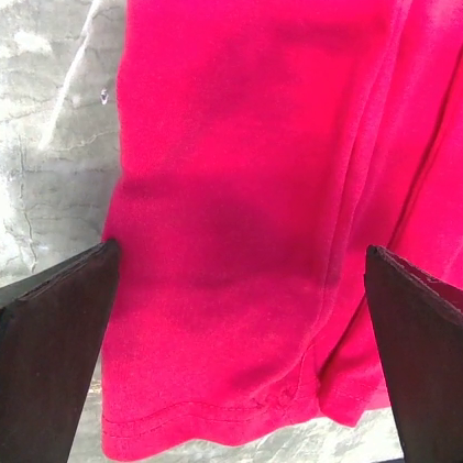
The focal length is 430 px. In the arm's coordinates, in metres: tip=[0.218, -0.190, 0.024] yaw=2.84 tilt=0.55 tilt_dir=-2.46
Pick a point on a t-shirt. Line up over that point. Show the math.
T-shirt: at (332, 95)
Spot straight below the gripper: (232, 239)
Gap right in the image ≈ 0.035 m
Gap up in the image ≈ 0.052 m
Image right, in the arm's axes = (cos(yaw), sin(yaw)) = (cos(2.84), sin(2.84)) = (-0.955, 0.297)
Image up, in the arm's axes = (-sin(yaw), cos(yaw)) = (-0.297, -0.955)
Move = gap right × image right + gap up × image up = 0.035 × (-0.955, 0.297) + 0.052 × (-0.297, -0.955) = (-0.049, -0.039) m
Goal = tip + move = (0.218, -0.190) + (-0.049, -0.039) = (0.169, -0.229) m
Distance to move = √((-0.049)² + (-0.039)²) = 0.063 m
Already lined up (within 0.02 m)? 0.063 ≥ 0.02, so no
